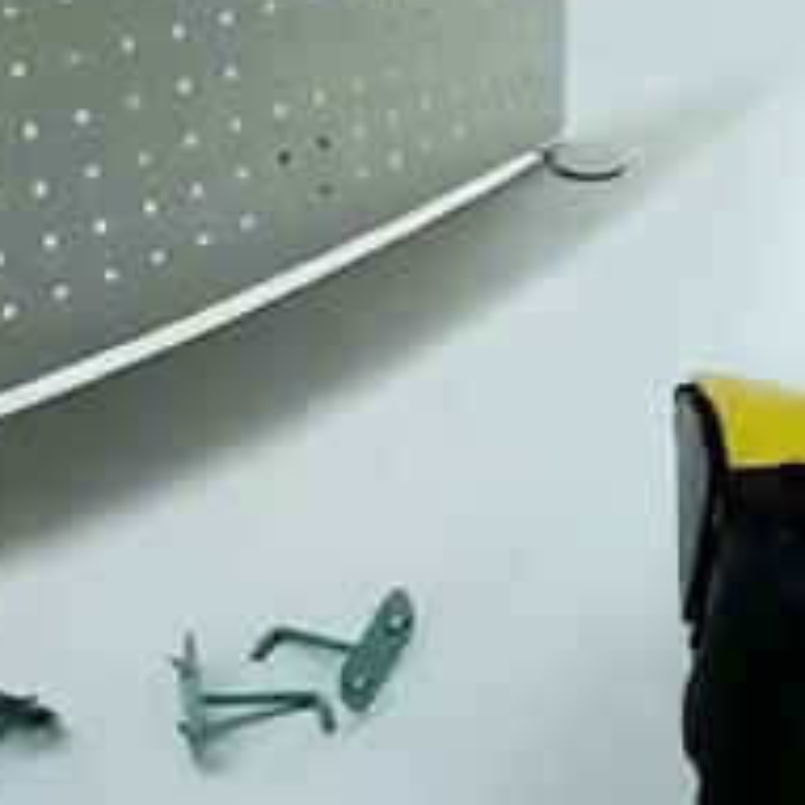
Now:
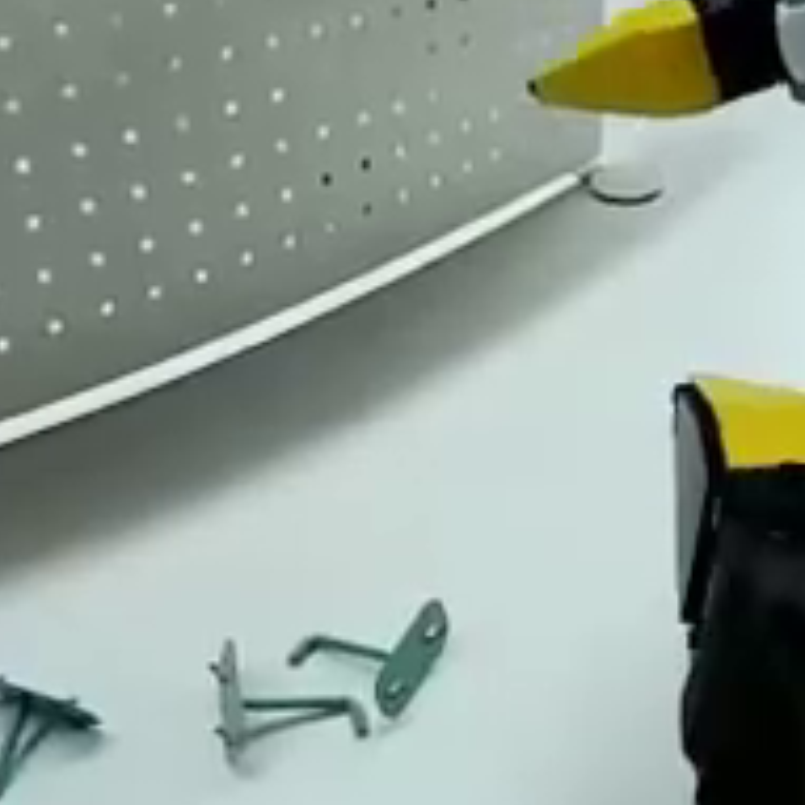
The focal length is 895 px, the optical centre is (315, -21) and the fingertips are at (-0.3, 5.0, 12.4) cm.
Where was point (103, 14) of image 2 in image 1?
out of view
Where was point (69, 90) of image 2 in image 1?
[20, 69]
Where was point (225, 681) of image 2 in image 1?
[187, 675]
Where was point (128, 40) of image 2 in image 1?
[80, 17]
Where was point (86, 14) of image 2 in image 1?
out of view
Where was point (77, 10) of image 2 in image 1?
out of view
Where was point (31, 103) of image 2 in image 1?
out of view
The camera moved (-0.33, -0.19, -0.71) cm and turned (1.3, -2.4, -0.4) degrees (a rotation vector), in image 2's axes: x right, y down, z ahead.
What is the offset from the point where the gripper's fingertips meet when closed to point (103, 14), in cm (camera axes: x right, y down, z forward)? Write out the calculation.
Same point in image 1: out of view, so can't triangulate
Depth by eye ≈ 36.1 cm
Right of the camera ≈ -8.7 cm
Down from the camera ≈ 1.5 cm
Offset = (right, down, depth) - fingertips = (-8.7, 1.5, 36.1) - (-0.3, 5.0, 12.4) = (-8.4, -3.5, 23.7) cm
Between the fingers? no
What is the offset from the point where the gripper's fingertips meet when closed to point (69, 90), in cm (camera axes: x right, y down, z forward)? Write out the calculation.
Same point in image 1: (20, 69)
Lens distortion: small
Corrected for the turn = (20, 69) rotated by (-1.3, 2.4, 0.4) degrees = (60, 86)
Parallax in x = 60 - 69 = -9 px, too small to triangulate
Depth by eye ≈ 35.6 cm
Right of the camera ≈ -10.1 cm
Down from the camera ≈ 4.6 cm
Offset = (right, down, depth) - fingertips = (-10.1, 4.6, 35.6) - (-0.3, 5.0, 12.4) = (-9.8, -0.4, 23.2) cm
Between the fingers? no
